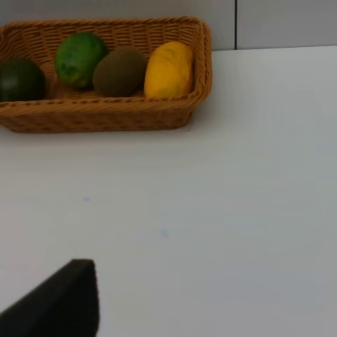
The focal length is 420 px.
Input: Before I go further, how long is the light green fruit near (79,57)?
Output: 0.079 m.
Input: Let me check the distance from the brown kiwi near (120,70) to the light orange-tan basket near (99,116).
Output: 0.072 m.
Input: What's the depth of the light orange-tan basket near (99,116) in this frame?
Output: 0.498 m.
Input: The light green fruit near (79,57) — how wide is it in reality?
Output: 0.053 m.
